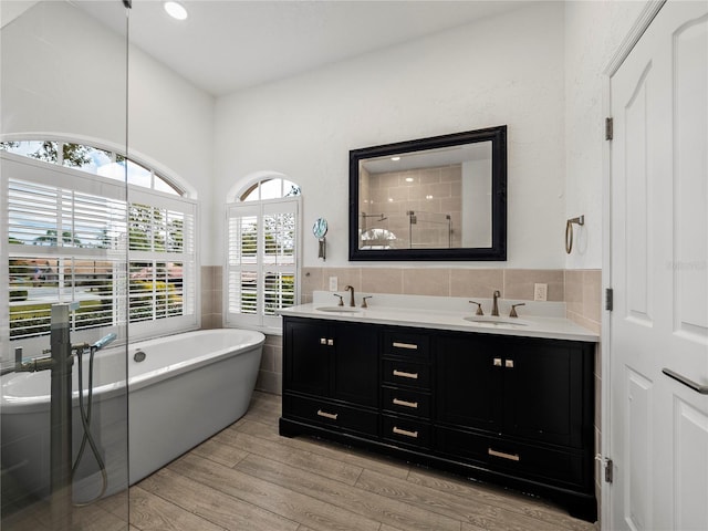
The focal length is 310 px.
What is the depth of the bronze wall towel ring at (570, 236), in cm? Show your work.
Edges: (583, 215), (566, 253)
Real size ~ 26.1 cm
Apparent size = sqrt((583 - 566)**2 + (253 - 215)**2) = 42 px
Depth = focal length * real size / apparent size = 310 * 26.1 / 42 = 192.6 cm
